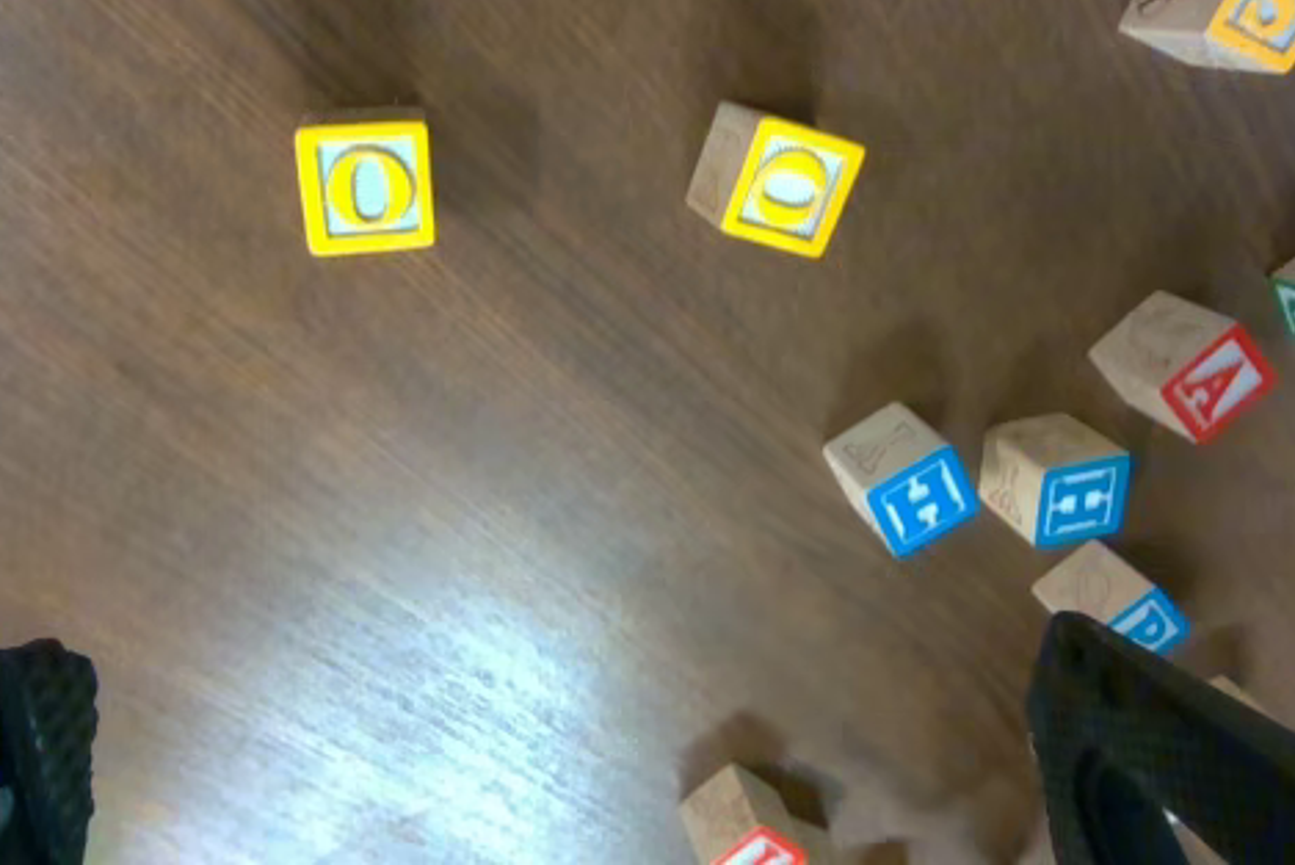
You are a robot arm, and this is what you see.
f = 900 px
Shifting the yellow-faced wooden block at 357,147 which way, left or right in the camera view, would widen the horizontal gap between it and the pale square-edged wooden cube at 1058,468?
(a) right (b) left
(b) left
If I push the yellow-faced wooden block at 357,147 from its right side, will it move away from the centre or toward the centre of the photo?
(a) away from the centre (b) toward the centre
(a) away from the centre
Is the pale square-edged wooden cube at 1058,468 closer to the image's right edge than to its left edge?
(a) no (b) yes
(b) yes
